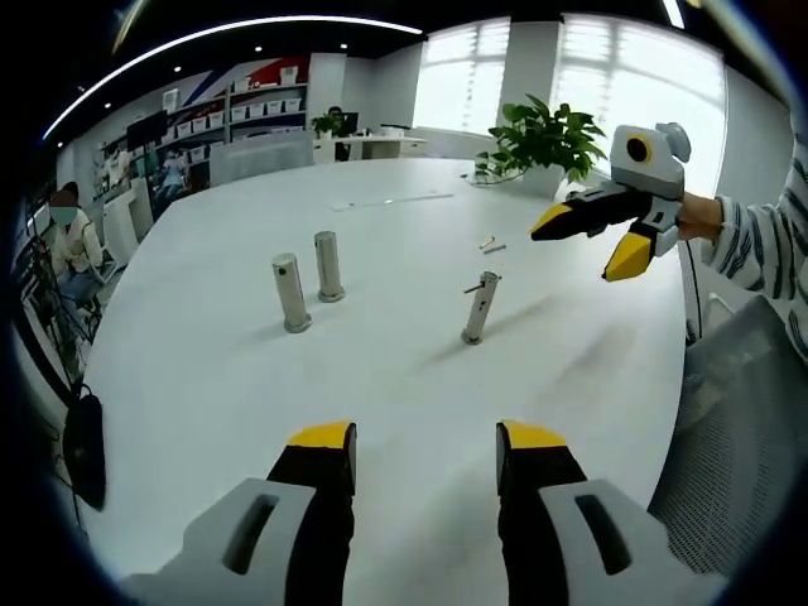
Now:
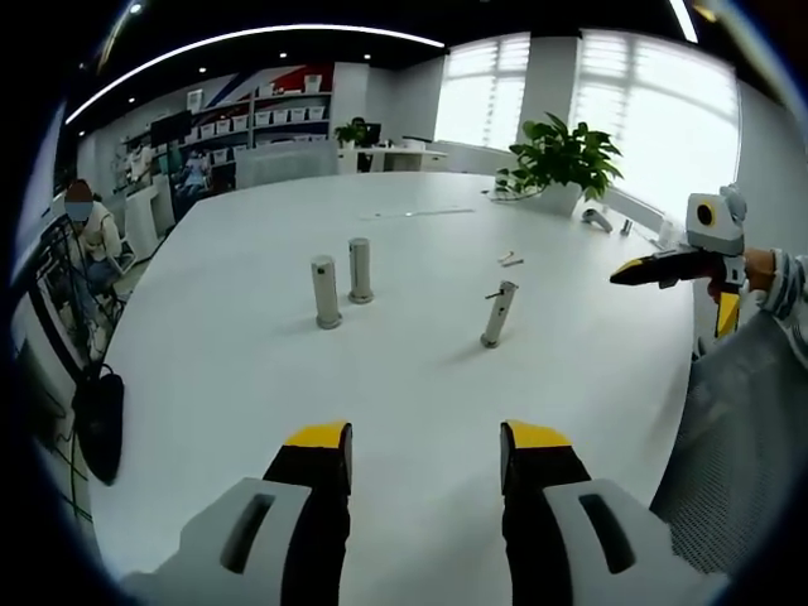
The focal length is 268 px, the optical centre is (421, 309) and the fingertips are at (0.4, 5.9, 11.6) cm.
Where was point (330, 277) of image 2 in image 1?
[293, 277]
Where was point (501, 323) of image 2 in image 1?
[483, 318]
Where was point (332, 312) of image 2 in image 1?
[300, 314]
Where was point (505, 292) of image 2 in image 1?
[486, 284]
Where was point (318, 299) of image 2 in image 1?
[283, 302]
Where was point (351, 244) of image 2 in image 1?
[317, 238]
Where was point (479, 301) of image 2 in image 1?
[458, 294]
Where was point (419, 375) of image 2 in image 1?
[396, 378]
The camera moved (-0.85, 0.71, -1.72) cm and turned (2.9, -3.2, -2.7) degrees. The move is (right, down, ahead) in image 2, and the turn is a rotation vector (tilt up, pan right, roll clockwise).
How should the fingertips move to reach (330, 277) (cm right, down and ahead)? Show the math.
In image 1: (293, 277)
Lens distortion: too large to triangulate
Depth by eye ≈ 21.1 cm
Right of the camera ≈ -7.6 cm
Down from the camera ≈ -2.7 cm
From the fingertips = (right, down, depth) − fingertips = (-7.6, -2.7, 21.1) − (0.4, 5.9, 11.6) = (-8.0, -8.6, 9.5) cm
Would the fingertips close on that exact spot? no
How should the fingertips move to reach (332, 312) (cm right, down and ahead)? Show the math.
In image 1: (300, 314)
Lens distortion: too large to triangulate
Depth by eye ≈ 23.2 cm
Right of the camera ≈ -8.1 cm
Down from the camera ≈ 0.3 cm
From the fingertips = (right, down, depth) − fingertips = (-8.1, 0.3, 23.2) − (0.4, 5.9, 11.6) = (-8.5, -5.6, 11.6) cm
Would the fingertips close on that exact spot? no
